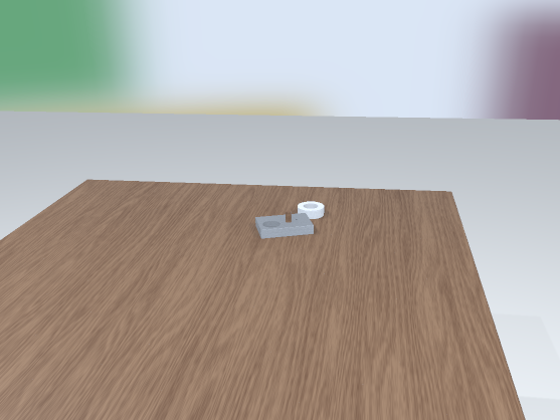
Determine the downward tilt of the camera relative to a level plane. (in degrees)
21
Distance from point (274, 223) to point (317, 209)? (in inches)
4
